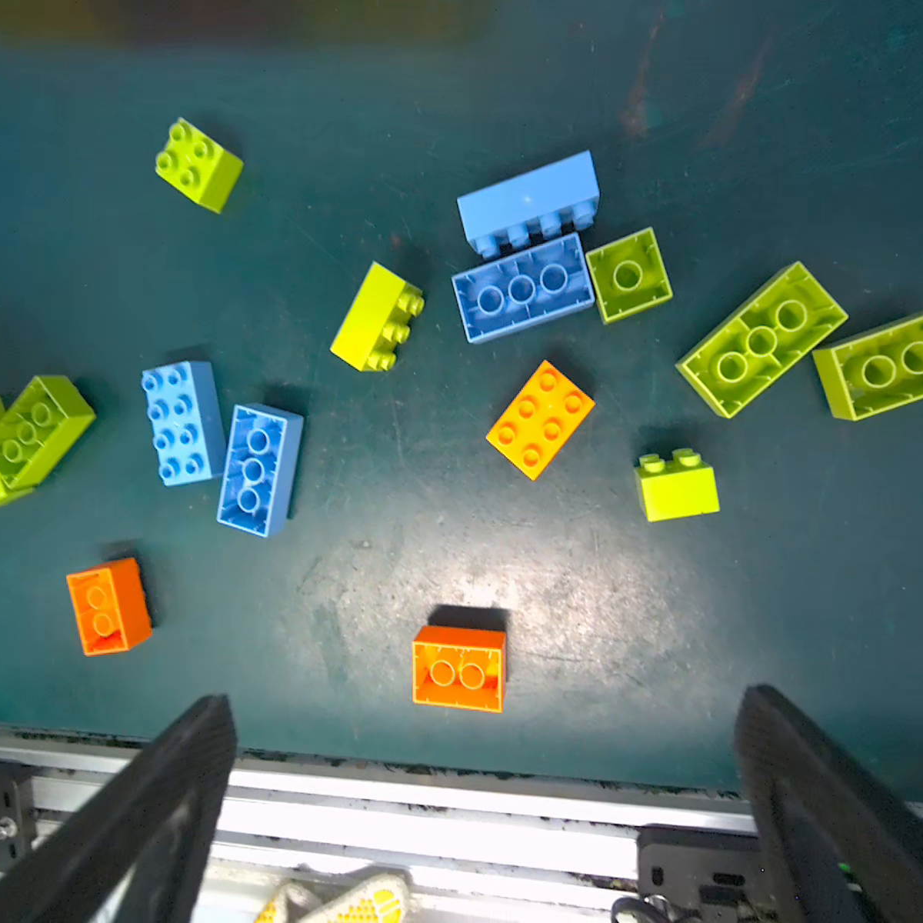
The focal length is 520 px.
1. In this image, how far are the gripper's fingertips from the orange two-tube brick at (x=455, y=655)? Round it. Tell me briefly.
About 8 inches.
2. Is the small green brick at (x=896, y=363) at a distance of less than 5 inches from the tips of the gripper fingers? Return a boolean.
False
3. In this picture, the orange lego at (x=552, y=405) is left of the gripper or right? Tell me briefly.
Right, no doubt.
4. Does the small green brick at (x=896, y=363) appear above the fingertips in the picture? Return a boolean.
True.
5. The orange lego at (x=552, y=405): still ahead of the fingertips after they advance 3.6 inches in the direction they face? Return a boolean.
True
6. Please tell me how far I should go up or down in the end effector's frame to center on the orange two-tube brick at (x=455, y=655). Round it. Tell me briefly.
Shift 5 inches down.
